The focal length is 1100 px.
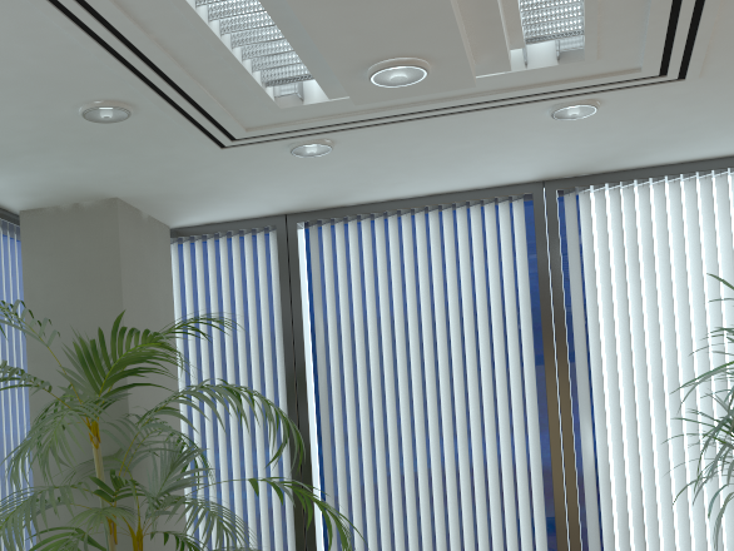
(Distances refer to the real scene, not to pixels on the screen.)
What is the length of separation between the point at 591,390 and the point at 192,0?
3.56 meters

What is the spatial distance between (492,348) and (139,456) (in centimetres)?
215

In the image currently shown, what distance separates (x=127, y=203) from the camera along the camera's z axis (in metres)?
6.24

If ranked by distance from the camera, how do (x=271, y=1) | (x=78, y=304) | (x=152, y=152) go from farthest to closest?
(x=78, y=304), (x=152, y=152), (x=271, y=1)

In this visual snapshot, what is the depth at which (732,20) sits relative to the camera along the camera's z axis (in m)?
4.44

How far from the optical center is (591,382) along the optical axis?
6.44 metres

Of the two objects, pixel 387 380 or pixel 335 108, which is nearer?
pixel 335 108

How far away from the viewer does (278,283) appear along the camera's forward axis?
22.4 feet

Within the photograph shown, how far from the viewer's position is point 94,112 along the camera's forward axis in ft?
15.4

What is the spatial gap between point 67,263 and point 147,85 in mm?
1926

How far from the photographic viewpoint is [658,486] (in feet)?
20.6

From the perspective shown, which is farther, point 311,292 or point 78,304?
point 311,292

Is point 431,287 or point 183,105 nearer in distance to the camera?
point 183,105

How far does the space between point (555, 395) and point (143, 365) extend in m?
2.33

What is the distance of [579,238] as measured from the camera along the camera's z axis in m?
6.59

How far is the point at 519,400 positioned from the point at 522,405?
4 centimetres

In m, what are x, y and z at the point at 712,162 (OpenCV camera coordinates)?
(1.86, -0.59, 6.36)

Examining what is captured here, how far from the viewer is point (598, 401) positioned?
20.9 feet

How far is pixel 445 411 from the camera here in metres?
6.53

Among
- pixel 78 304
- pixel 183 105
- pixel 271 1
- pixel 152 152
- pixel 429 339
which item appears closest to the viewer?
pixel 271 1

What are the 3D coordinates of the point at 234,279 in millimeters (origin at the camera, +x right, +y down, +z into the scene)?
(-825, 26, 6931)

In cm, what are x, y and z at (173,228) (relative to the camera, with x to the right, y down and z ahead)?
(-121, -29, 693)

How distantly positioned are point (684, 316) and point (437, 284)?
4.55 feet
